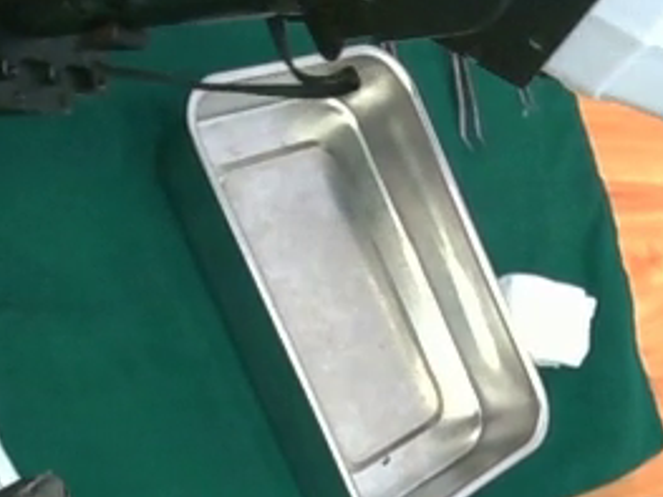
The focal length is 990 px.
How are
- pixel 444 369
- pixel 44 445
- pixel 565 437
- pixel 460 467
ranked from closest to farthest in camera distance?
pixel 44 445 < pixel 460 467 < pixel 444 369 < pixel 565 437

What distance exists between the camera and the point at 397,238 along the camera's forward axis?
57.9 cm

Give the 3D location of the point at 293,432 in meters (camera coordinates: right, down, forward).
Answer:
(-0.018, 0.089, 0.470)

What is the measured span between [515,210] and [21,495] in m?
0.555

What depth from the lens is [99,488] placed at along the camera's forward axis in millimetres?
417

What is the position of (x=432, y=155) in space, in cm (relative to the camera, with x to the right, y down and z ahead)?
(5.6, -5.1, 56.2)

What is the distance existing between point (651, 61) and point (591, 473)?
42.3 cm

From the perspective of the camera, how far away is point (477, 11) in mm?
231

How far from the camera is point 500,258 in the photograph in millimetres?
635

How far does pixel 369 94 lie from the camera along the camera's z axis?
0.574 m

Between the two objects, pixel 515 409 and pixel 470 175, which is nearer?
pixel 515 409

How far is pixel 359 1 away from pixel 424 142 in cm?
32.7

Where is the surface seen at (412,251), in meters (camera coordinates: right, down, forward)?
(0.047, 0.003, 0.579)

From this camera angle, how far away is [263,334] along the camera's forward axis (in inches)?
18.27

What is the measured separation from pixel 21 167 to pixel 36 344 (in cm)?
8.0

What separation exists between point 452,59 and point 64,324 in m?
0.339

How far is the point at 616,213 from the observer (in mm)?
743

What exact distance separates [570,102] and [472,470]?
0.324 m

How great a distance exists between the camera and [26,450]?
403 millimetres

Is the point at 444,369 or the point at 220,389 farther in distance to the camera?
the point at 444,369

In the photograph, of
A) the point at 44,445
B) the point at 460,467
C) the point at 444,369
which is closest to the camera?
the point at 44,445

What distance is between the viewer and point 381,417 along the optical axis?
0.532m

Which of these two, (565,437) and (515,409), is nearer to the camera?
(515,409)
